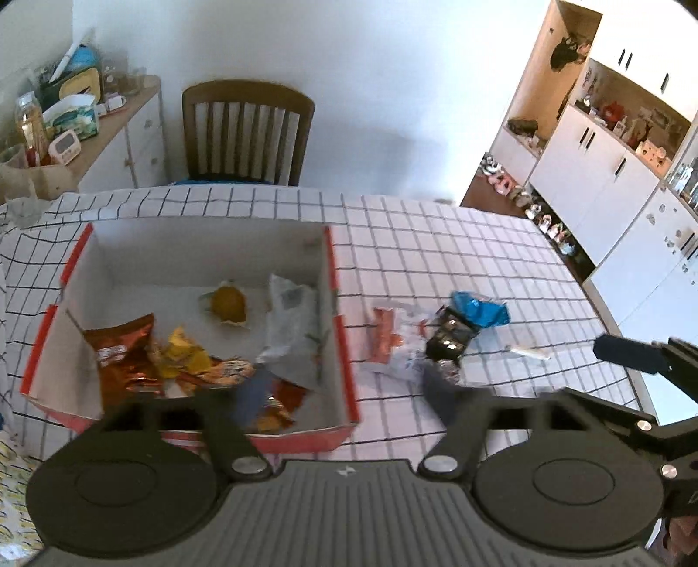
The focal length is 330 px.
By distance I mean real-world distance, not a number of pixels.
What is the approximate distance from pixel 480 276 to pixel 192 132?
99.1cm

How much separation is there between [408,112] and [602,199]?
158.5 centimetres

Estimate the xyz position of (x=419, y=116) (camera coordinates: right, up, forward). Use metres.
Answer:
(0.275, 0.641, 1.060)

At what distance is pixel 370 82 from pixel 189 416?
1.138 m

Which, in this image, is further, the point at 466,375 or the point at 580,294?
the point at 580,294

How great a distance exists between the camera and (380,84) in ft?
3.107

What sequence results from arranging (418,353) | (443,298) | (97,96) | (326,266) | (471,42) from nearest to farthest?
(326,266) → (418,353) → (443,298) → (97,96) → (471,42)

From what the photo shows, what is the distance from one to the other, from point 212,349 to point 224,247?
0.112 m

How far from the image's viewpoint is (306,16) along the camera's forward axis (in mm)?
721

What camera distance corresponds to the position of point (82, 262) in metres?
0.257

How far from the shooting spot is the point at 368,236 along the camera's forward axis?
1.639ft

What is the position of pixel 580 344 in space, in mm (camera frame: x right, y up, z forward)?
(406, -92, 451)

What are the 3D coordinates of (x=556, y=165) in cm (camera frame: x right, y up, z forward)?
(161.4, 95.2, 197.6)

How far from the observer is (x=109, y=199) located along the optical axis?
1.444 feet

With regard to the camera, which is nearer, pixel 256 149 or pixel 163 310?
pixel 163 310

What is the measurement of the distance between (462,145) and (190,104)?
103.5 cm

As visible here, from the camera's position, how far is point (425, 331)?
16.00 inches

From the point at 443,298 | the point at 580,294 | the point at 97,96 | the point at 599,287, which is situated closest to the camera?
the point at 443,298

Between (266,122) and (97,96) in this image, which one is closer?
(97,96)

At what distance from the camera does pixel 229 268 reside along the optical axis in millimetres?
359

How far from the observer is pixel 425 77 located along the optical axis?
36.80 inches

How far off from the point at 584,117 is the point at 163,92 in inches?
98.76

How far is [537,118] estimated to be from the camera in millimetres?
2392
